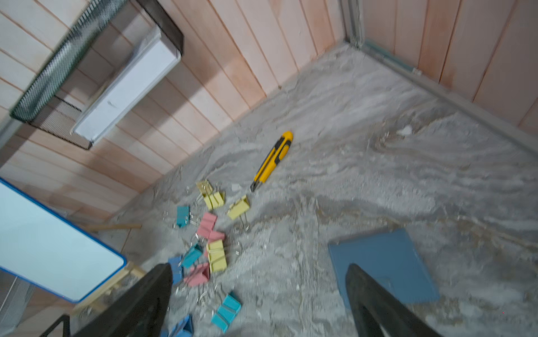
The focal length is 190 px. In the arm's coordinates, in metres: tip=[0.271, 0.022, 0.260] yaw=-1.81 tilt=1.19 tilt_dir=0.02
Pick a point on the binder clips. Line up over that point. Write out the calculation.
Binder clips: pixel (217, 257)
Going straight down, the gripper lands at: (354, 303)
Error right in the picture ≈ -0.233 m
Error up in the picture ≈ 0.075 m
Picture right, in the arm's axes = (cos(yaw), sin(yaw)) = (cos(-1.81), sin(-1.81)) = (-0.237, -0.972)
Picture up, in the arm's axes = (-sin(yaw), cos(yaw)) = (0.972, -0.237)
Move = error right × picture right + error up × picture up = -0.233 × (-0.237, -0.972) + 0.075 × (0.972, -0.237) = (0.128, 0.209) m
Goal = tip + move = (0.271, 0.022) + (0.128, 0.209) = (0.399, 0.231) m
Length of the move = √(0.128² + 0.209²) = 0.245 m
Lined up already (within 0.02 m)? 0.245 ≥ 0.02, so no
